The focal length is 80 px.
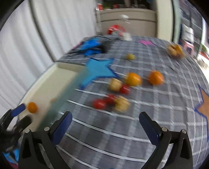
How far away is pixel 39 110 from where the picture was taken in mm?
185

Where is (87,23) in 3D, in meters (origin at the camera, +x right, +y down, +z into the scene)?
(-0.303, -1.144, 1.028)

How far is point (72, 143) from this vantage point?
12.5 centimetres

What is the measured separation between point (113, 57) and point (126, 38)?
0.704 feet

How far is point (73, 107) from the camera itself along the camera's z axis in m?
0.182

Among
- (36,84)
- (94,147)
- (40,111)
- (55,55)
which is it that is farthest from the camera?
(55,55)

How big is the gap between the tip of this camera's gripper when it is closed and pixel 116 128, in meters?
0.043

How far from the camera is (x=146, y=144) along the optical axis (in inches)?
4.02

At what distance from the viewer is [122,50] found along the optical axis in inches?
12.56

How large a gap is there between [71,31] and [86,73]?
84.5cm

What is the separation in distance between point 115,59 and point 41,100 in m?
0.306

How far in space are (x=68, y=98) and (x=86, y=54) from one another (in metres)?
0.215

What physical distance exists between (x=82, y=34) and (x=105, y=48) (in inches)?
43.83

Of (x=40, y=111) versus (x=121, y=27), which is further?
(x=121, y=27)

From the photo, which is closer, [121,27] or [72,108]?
[72,108]

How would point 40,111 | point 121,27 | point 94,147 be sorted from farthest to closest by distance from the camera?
1. point 121,27
2. point 40,111
3. point 94,147

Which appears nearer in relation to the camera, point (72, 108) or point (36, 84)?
point (72, 108)

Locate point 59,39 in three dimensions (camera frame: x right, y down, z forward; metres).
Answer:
(-0.465, -0.510, 0.605)

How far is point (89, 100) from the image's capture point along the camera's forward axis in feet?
0.606

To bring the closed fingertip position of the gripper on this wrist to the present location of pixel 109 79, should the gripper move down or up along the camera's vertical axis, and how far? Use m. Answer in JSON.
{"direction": "up", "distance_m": 0.061}

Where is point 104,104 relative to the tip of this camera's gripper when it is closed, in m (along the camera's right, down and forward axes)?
(-0.002, -0.005, 0.027)

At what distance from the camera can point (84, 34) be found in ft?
3.609

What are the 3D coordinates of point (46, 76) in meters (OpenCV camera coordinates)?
(-0.266, -0.055, 0.288)

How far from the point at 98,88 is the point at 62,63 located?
21.2 centimetres

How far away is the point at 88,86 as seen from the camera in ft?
0.701

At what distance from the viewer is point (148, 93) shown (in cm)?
16.8

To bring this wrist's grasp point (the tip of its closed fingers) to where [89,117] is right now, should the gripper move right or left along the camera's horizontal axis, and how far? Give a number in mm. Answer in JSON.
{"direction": "left", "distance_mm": 34}
